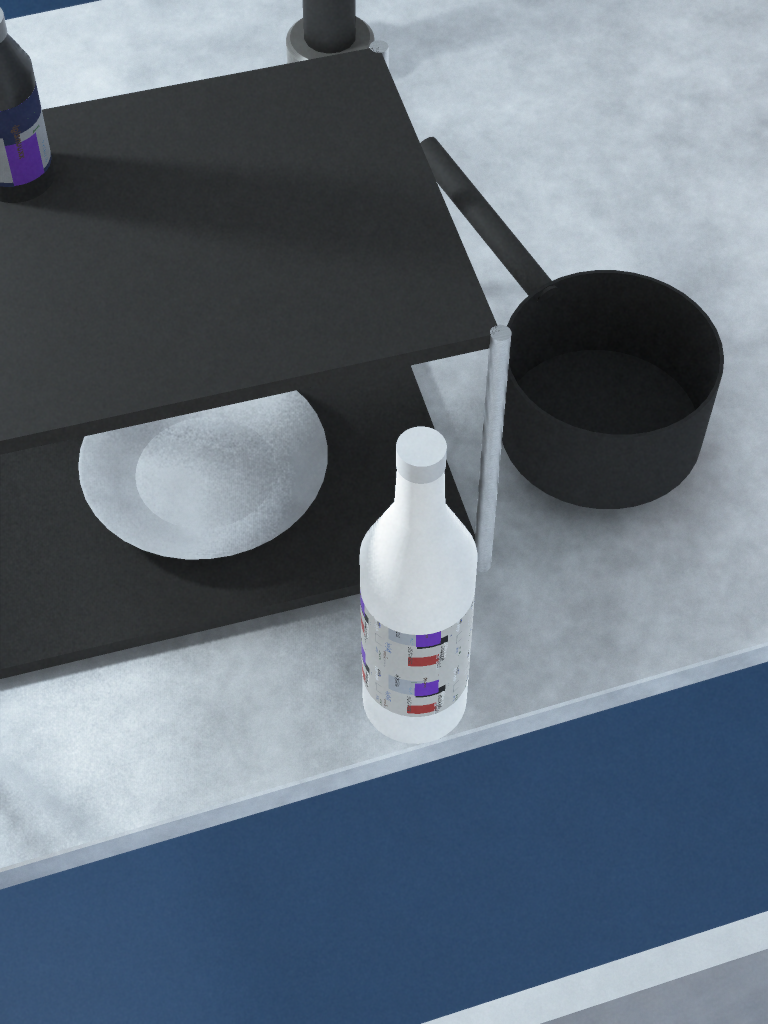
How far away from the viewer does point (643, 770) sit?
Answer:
2.05 m
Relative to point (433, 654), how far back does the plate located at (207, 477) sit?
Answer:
0.22 m
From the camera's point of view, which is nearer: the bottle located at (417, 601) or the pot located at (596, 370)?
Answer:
the bottle
